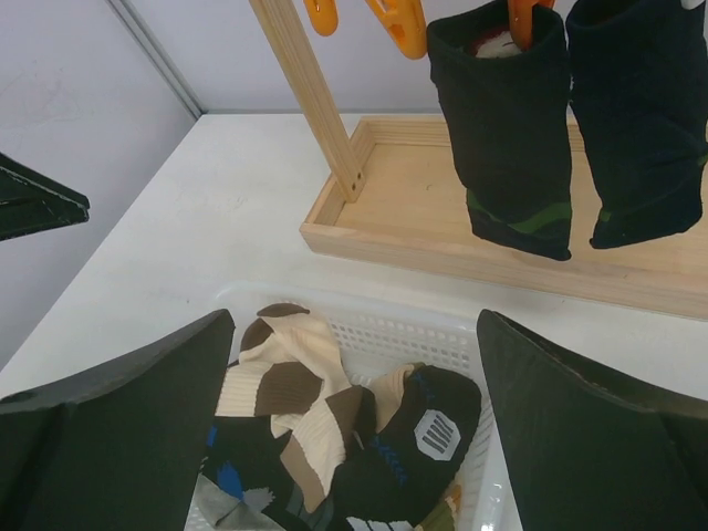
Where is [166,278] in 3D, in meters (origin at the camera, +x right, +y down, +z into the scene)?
(-0.316, 0.021, 0.714)

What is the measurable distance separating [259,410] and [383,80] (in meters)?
0.58

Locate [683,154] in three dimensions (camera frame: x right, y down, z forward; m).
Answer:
(0.193, -0.065, 0.256)

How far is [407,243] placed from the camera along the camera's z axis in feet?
1.73

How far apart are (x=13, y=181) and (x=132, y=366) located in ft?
0.95

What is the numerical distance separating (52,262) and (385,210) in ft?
2.17

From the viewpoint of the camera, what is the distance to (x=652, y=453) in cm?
6.1

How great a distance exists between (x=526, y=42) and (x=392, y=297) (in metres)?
0.38

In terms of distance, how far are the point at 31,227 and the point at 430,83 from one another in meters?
0.61

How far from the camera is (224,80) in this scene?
36.25 inches

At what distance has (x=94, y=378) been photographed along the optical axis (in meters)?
0.09

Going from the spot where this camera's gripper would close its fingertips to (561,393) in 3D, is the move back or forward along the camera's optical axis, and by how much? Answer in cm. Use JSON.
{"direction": "back", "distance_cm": 6.1}

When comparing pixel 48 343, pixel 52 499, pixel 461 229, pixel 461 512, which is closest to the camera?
pixel 52 499

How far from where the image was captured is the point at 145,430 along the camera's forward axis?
89mm

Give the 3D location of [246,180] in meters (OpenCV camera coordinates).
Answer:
(-0.205, -0.156, 0.800)

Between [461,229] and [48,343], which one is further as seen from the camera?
[48,343]

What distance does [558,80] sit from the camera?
0.20 meters

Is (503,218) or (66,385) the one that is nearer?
(66,385)

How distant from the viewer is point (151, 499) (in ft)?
0.30

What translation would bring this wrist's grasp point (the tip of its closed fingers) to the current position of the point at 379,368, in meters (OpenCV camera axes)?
(0.027, 0.100, 0.340)

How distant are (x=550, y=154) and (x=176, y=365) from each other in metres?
0.23

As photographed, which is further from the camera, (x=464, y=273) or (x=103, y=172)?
(x=103, y=172)

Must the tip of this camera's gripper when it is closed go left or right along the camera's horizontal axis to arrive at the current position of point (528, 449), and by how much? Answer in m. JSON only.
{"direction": "right", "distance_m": 0.044}

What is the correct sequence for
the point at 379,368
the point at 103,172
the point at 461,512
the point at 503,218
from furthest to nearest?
1. the point at 103,172
2. the point at 379,368
3. the point at 461,512
4. the point at 503,218

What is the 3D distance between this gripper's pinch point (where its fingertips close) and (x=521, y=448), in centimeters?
6.6

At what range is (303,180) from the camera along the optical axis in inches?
29.33

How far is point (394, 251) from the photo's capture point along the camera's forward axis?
54.5 centimetres
